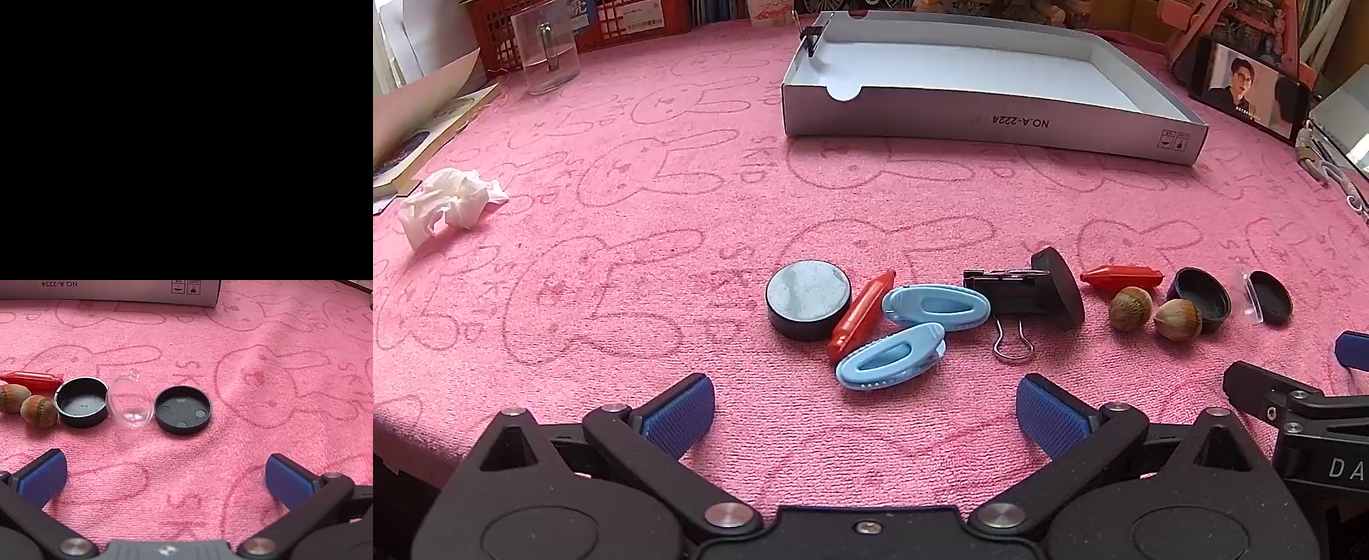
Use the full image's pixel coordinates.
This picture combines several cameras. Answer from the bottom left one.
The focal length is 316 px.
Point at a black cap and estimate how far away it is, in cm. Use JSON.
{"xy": [82, 401], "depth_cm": 18.7}
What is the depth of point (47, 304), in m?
0.286
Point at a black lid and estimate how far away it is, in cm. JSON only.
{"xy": [182, 409], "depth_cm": 18.7}
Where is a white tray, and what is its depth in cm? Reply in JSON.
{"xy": [88, 285], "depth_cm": 28.1}
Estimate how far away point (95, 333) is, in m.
0.253
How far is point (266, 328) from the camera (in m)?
0.261
